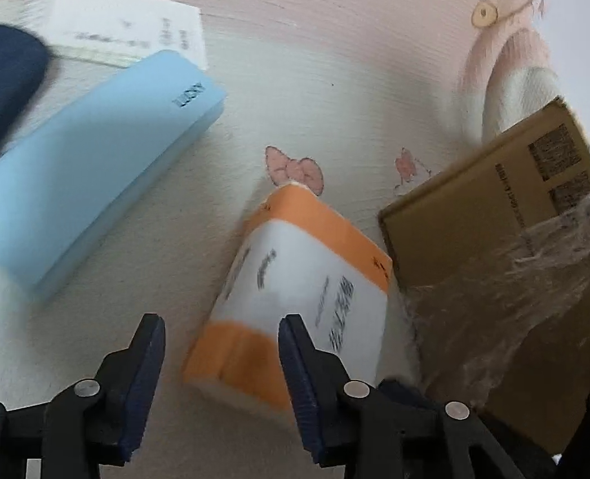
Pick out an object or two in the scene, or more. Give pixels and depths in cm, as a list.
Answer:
- light blue case [88,176]: 13.2 cm
- cardboard box [516,266]: 21.3 cm
- white card box [122,24]: 18.8 cm

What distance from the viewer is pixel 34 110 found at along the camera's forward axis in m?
0.140

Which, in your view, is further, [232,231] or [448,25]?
[448,25]

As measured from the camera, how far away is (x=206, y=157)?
0.707ft

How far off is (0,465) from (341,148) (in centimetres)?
32.3

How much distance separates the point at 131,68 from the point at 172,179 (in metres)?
0.071

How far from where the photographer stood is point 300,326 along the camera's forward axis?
0.110 metres

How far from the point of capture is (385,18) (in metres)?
0.358

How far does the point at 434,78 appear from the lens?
47.2 cm

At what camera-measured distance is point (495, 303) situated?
0.738ft

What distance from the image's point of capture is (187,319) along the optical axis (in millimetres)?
173

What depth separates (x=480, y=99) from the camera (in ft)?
1.548

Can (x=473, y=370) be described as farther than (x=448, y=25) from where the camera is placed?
No

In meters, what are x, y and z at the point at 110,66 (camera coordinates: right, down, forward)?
(-0.114, -0.112, 0.180)

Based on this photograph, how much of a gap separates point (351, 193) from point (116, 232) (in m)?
0.204

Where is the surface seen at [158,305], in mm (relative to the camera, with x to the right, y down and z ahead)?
(-68, 34, 165)

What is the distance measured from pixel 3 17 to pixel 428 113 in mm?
521

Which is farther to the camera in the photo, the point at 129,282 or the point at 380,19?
the point at 380,19
